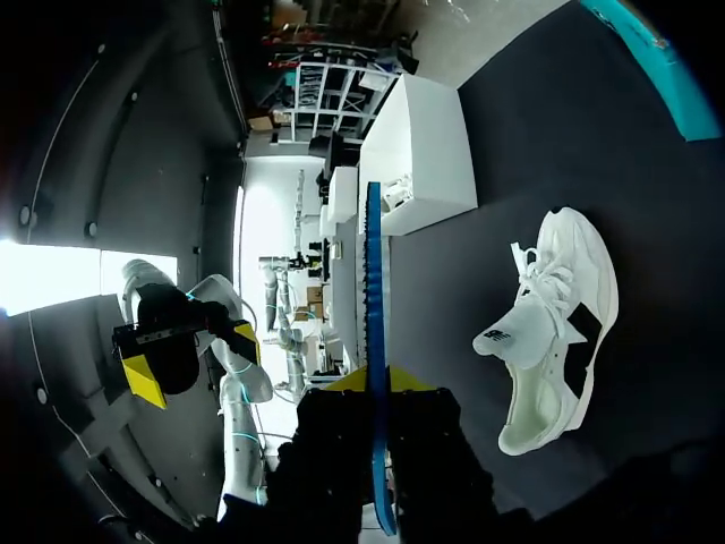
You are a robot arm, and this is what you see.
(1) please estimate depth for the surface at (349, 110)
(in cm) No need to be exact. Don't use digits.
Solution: Three hundred thirty-nine centimetres.
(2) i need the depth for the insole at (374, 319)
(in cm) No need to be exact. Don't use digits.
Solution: Ten centimetres.
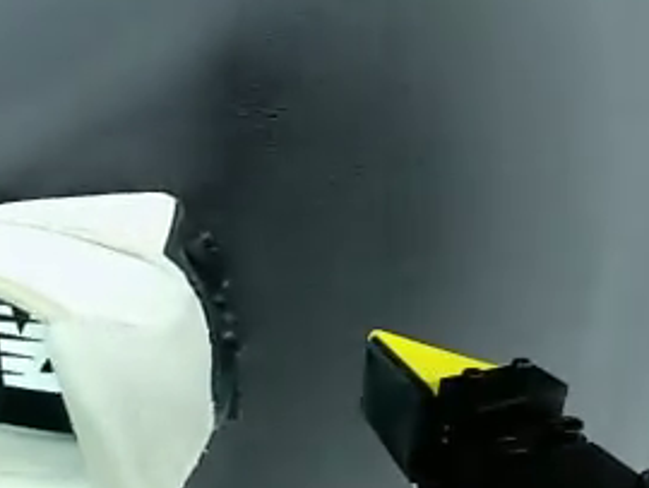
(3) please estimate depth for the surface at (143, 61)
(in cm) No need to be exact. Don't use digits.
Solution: Seventeen centimetres.
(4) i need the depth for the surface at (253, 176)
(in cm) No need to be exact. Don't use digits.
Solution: Nineteen centimetres.
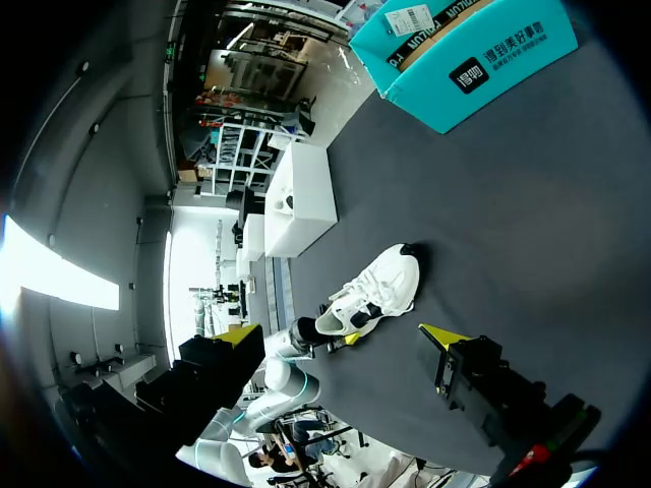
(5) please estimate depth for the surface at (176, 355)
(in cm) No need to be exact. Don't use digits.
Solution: Three hundred twelve centimetres.
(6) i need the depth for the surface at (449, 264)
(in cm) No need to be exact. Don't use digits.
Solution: Thirty-three centimetres.
